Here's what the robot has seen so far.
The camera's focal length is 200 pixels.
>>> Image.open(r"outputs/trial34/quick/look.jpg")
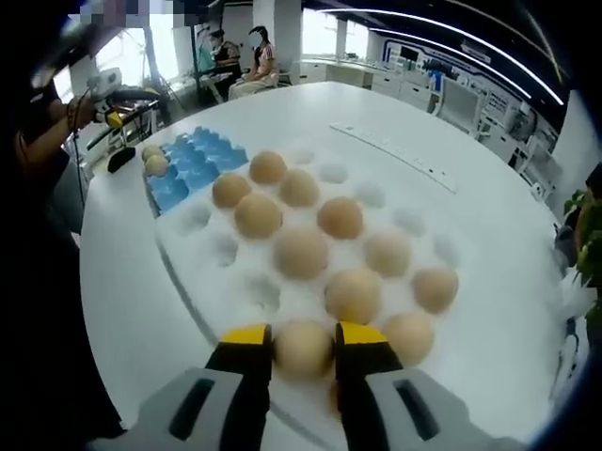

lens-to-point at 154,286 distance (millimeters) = 161
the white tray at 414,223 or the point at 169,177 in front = white tray at 414,223
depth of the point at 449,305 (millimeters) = 123
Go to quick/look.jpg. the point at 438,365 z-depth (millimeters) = 103
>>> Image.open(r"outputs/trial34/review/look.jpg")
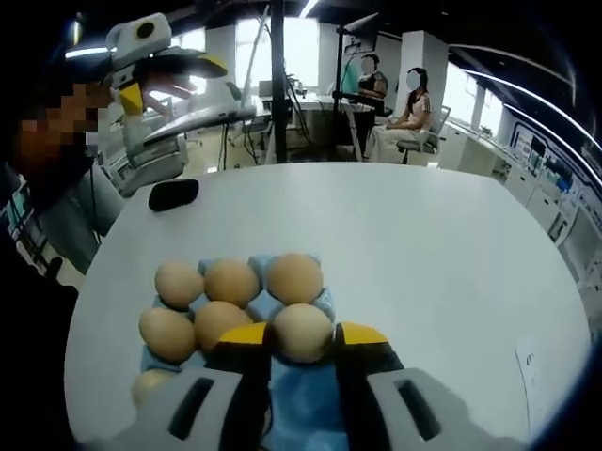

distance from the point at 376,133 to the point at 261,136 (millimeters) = 1145
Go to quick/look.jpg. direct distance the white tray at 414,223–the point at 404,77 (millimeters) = 2667
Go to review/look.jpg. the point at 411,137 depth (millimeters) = 1470
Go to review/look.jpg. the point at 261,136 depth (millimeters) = 1848
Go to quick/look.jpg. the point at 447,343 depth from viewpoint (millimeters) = 112
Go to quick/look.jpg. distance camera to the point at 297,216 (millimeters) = 181
